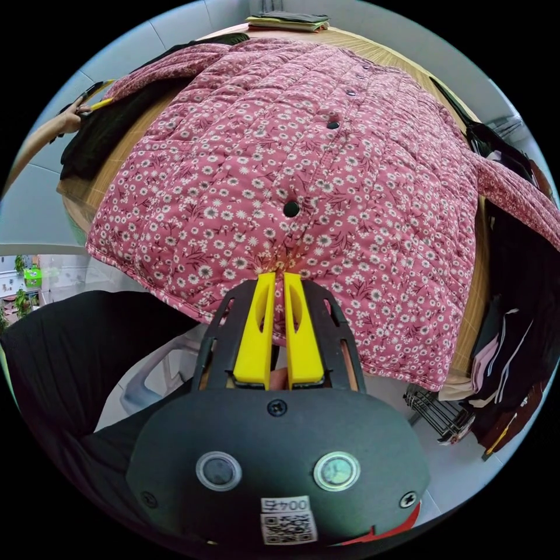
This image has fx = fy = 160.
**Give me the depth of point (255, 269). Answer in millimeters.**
Approx. 145 millimeters.

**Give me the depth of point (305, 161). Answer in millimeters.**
Approx. 133 millimeters.

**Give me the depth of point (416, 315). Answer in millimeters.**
Approx. 152 millimeters.

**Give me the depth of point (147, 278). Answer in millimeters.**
Approx. 148 millimeters.

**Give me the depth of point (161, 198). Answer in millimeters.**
Approx. 131 millimeters.

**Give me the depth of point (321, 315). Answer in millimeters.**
Approx. 86 millimeters.

